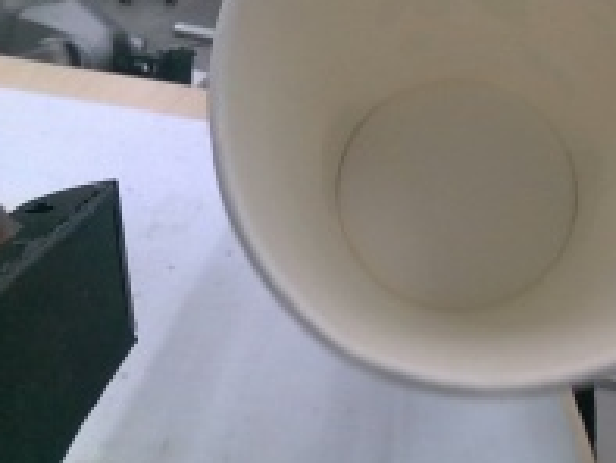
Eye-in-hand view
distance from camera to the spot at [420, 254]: 5 inches
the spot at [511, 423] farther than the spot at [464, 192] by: 6 inches
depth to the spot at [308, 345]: 13 inches
